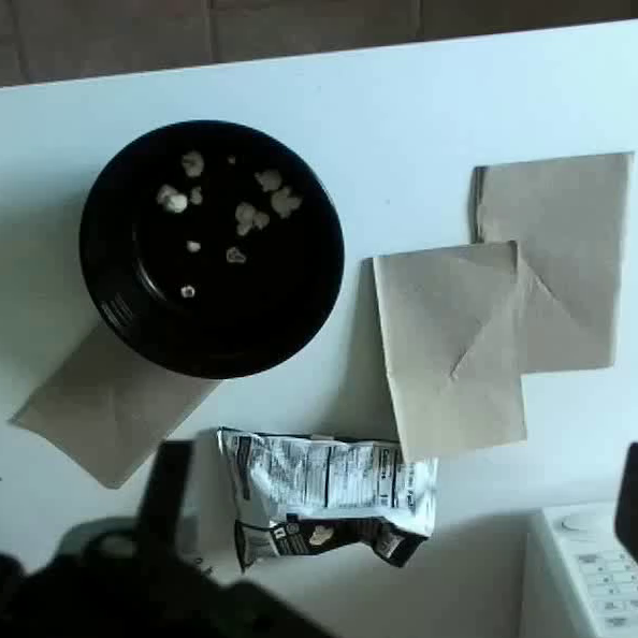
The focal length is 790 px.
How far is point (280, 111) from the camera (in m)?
0.538
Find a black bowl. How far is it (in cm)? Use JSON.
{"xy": [212, 313], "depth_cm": 59.4}
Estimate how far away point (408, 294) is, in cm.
57.6
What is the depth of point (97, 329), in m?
0.620
